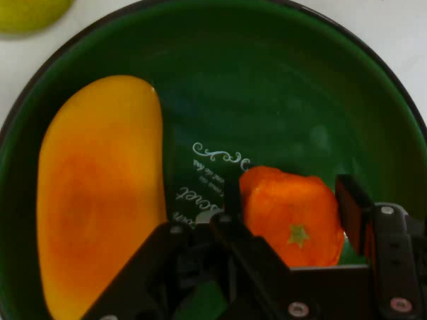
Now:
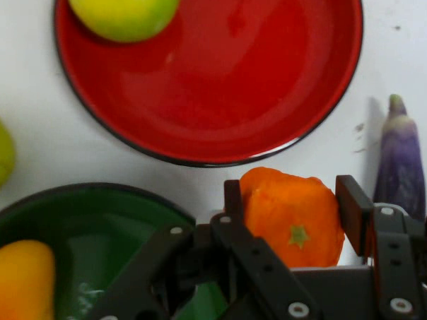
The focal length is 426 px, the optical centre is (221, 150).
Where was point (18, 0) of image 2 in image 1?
out of view
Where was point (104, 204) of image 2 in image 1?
[208, 23]
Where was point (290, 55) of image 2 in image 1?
out of view
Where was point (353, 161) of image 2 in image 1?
out of view
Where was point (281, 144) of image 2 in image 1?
out of view
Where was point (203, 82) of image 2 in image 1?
out of view
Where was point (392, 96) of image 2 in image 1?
out of view
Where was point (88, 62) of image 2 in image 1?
out of view
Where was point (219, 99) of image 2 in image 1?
out of view
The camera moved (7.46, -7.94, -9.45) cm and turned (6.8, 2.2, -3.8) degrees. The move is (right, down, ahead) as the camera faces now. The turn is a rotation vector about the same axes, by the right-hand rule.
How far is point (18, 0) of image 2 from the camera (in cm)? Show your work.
Same point in image 1: out of view, so can't triangulate
Estimated depth ≈ 37.3 cm
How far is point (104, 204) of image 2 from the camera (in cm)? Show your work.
Same point in image 1: (208, 23)
Lens distortion: small
Corrected for the turn = (208, 23) rotated by (-6.8, -2.2, 3.8) degrees = (199, 75)
Parallax in y = 75 − 204 = -129 px
Pixels from centre = 75 − 150 = -75 px
Depth = (focal length × move down − pixels from centre × move ahead) / parallax = (426 × (-7.94) − (-75) × (-9.45)) / (-129) = (-3382.44 − 708.75) / (-129) = -4091.19 / (-129) = 31.7 cm
